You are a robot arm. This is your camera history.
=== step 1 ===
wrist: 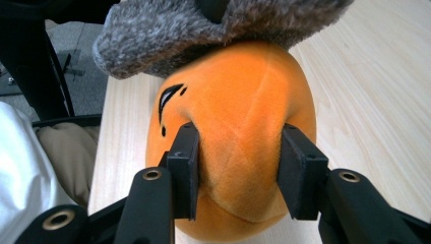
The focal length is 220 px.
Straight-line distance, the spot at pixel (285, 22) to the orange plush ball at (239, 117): 51mm.
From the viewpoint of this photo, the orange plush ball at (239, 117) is 84mm away.
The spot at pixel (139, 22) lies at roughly 131mm from the camera.
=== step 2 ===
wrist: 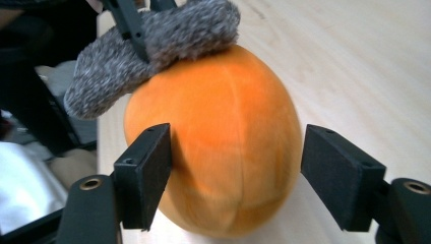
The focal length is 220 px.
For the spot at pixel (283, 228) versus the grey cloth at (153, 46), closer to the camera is the grey cloth at (153, 46).
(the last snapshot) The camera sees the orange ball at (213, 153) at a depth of 108mm.
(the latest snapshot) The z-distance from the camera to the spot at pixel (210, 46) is 121mm.
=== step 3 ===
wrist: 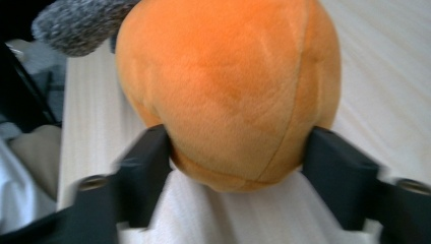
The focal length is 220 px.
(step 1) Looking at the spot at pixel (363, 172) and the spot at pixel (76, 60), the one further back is the spot at pixel (76, 60).
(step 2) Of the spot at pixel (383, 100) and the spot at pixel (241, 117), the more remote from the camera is the spot at pixel (383, 100).
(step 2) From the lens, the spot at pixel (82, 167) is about 306mm away.
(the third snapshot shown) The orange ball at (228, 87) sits 75mm from the camera.
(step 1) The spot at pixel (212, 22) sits 115mm from the camera.
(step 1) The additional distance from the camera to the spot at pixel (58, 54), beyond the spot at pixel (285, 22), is 1170mm.
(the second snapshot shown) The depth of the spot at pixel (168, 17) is 121mm.
